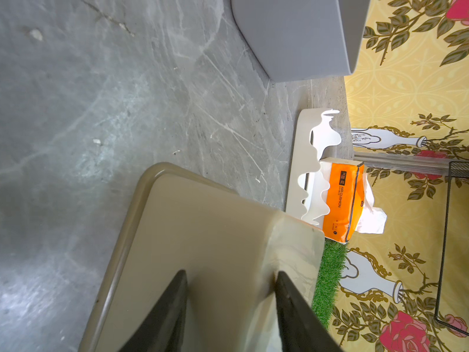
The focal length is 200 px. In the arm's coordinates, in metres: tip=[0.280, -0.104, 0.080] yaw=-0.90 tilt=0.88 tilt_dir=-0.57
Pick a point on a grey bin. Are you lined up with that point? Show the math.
Grey bin: at (301, 35)
Where the gripper would land, going straight down: (228, 282)
Gap right in the picture: about 0.119 m
Gap up in the picture: about 0.139 m
Picture right, in the arm's axes = (cos(yaw), sin(yaw)) = (cos(-0.90), sin(-0.90)) = (0.622, -0.783)
Picture up, in the arm's axes = (-sin(yaw), cos(yaw)) = (0.783, 0.622)
Move = gap right * picture right + gap up * picture up = 0.119 * (0.622, -0.783) + 0.139 * (0.783, 0.622) = (0.183, -0.007) m
New position = tip + move = (0.280, -0.104) + (0.183, -0.007) = (0.463, -0.111) m
Length of the move = sqrt(0.183^2 + (-0.007)^2) = 0.183 m
Lined up (within 0.02 m)? 0.183 >= 0.02, so no
